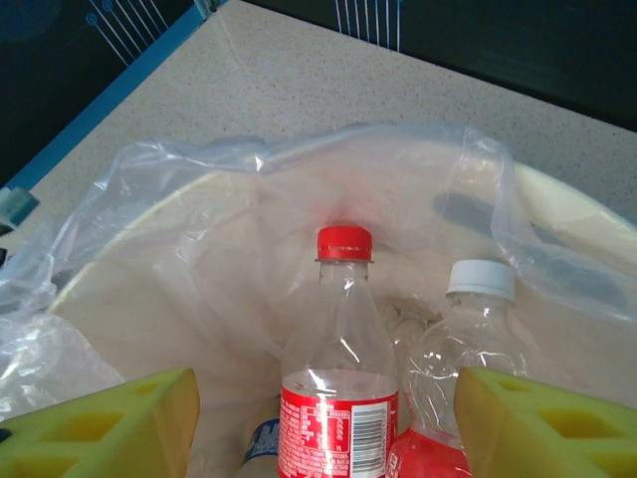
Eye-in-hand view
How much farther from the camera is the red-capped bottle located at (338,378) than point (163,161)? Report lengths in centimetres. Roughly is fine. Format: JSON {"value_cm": 3}
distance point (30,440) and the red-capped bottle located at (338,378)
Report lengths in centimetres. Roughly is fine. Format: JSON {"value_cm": 14}
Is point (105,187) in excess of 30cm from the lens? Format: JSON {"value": false}
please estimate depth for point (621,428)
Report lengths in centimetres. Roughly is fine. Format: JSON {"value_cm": 6}
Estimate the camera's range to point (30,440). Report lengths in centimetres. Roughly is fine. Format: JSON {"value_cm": 6}
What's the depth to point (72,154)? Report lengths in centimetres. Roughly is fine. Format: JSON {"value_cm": 64}
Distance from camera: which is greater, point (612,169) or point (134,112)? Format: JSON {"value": "point (134,112)"}
